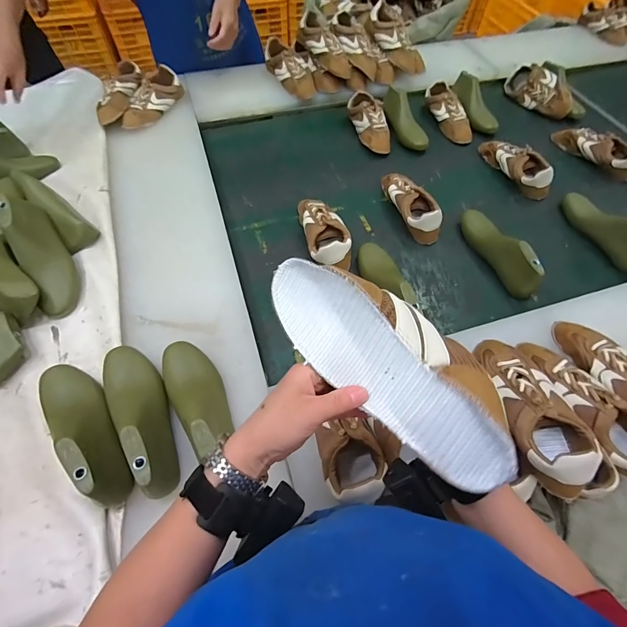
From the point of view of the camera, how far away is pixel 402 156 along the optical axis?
990 millimetres

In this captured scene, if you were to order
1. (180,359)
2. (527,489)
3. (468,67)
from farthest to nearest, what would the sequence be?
1. (468,67)
2. (180,359)
3. (527,489)

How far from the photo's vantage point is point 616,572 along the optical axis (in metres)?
0.539

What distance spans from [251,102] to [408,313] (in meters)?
1.009

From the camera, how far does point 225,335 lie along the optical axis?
2.113ft

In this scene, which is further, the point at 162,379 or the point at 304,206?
the point at 304,206

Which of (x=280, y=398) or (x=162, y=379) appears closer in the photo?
(x=280, y=398)

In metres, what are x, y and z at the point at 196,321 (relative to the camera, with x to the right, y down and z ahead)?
(-0.222, 0.016, 0.656)

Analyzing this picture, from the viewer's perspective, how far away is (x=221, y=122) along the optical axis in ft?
3.295

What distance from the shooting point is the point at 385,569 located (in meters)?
0.215

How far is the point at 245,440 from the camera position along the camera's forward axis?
0.281 m

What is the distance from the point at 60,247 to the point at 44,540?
1.628 ft

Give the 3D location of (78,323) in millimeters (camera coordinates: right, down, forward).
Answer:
(-434, 18, 638)

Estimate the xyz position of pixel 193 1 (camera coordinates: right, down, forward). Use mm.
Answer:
(-332, -866, 956)

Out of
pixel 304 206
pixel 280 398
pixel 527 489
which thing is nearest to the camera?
pixel 280 398

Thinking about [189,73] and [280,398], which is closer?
[280,398]

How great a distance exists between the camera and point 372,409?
286mm

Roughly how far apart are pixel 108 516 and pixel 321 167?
34.23 inches

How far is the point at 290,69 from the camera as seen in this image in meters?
1.037

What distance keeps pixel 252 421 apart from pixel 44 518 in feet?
1.405

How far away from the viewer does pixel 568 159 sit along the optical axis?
1026 millimetres

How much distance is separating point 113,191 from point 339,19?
2.756 feet

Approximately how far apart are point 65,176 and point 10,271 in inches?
12.86
